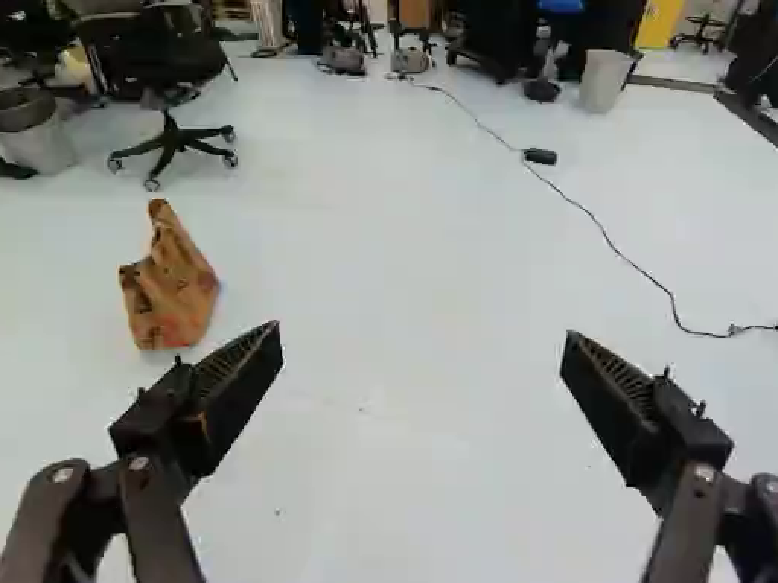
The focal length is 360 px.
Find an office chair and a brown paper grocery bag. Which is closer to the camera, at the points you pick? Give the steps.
Office chair: at (165, 58), depth ≈ 165.7 cm
Brown paper grocery bag: at (168, 283), depth ≈ 109.1 cm
Compare the depths: 109.1 < 165.7
Answer: brown paper grocery bag
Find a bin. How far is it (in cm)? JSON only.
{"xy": [29, 131], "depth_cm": 179.5}
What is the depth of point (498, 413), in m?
1.013
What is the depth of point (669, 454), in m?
0.112
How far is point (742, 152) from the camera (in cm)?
234.5
